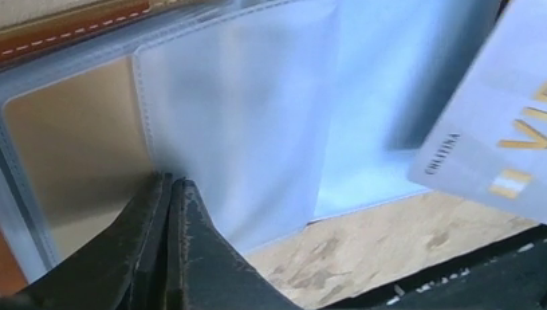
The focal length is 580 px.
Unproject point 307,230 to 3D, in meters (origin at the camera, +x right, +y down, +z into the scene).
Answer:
(0.012, 0.028, 0.223)

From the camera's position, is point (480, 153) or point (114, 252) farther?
point (480, 153)

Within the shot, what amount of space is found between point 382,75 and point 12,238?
0.344ft

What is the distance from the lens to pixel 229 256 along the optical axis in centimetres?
9.4

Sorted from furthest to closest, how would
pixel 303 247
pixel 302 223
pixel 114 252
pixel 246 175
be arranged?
pixel 303 247
pixel 302 223
pixel 246 175
pixel 114 252

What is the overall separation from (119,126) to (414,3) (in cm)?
7.9

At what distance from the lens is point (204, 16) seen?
0.393 ft

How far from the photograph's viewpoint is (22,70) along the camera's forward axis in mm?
109

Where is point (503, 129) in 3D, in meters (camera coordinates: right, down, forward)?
(0.062, -0.007, 0.165)

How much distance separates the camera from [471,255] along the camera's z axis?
1.066ft

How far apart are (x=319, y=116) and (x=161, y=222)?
0.208 feet

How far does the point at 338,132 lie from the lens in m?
0.169

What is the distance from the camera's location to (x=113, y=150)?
133mm

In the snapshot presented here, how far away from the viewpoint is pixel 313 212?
7.56 inches

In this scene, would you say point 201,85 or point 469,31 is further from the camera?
point 469,31

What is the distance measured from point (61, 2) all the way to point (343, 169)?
4.08 inches

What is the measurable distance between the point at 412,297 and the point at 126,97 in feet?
0.760

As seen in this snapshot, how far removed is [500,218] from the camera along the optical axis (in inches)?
11.95

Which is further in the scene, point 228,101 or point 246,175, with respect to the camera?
point 246,175

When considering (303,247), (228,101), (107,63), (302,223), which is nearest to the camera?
(107,63)

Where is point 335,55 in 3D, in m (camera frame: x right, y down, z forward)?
(0.015, -0.025, 0.146)

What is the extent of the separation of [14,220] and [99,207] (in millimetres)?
21

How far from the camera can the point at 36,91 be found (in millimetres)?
112
